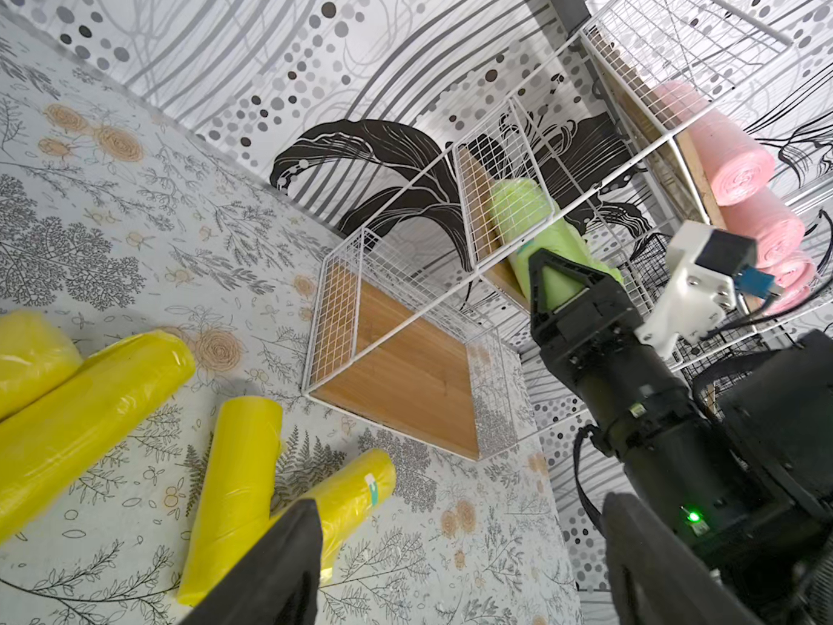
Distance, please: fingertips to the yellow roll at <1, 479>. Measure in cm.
27.5 cm
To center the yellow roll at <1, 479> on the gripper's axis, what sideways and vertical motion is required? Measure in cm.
left: 24.2 cm, down: 9.7 cm
